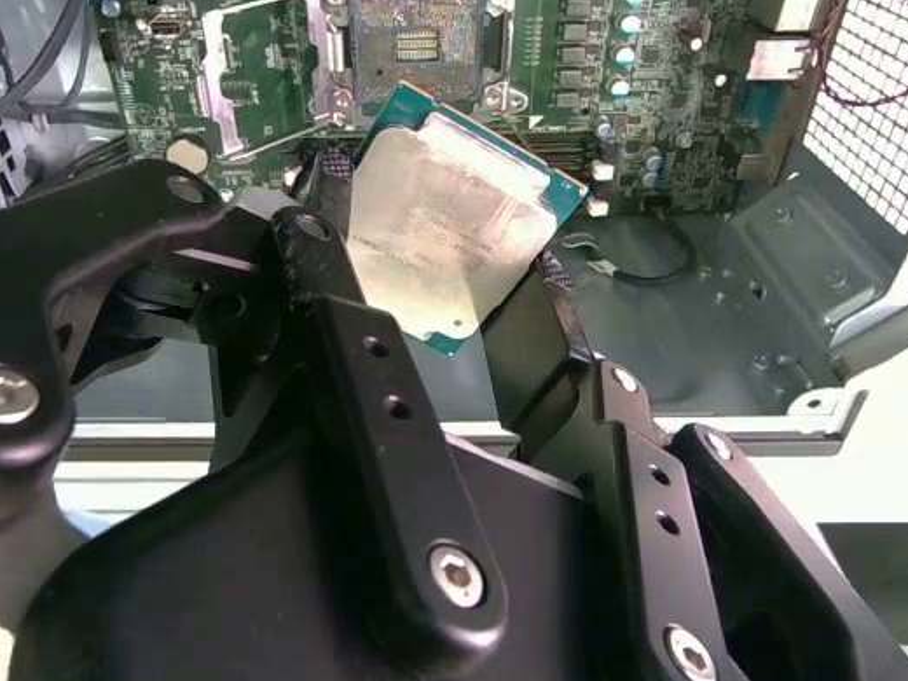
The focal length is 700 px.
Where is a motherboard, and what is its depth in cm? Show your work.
Position in the image: (612, 11)
Opposite edges: (100, 36), (811, 36)
Size in pixels = 811 − 100 = 711 px
Real size ≈ 30.1 cm
Distance from the camera = focal length × real size / size in pixels = 700 × 30.1 / 711 = 29.6 cm
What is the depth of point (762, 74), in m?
0.285
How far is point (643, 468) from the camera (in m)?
0.092
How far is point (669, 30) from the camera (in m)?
0.303
